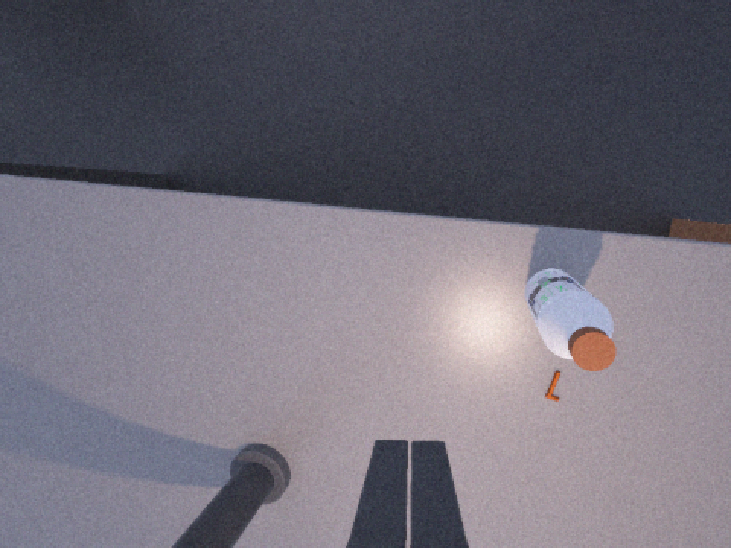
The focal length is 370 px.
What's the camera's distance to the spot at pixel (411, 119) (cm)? 131.1 centimetres
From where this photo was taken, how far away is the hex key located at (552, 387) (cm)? 42.8 centimetres
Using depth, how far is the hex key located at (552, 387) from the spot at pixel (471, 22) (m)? 1.237 metres
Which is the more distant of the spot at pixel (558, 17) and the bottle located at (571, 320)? the spot at pixel (558, 17)
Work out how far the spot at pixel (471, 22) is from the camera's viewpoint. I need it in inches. 47.0 inches
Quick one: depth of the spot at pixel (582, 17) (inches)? 43.1 inches
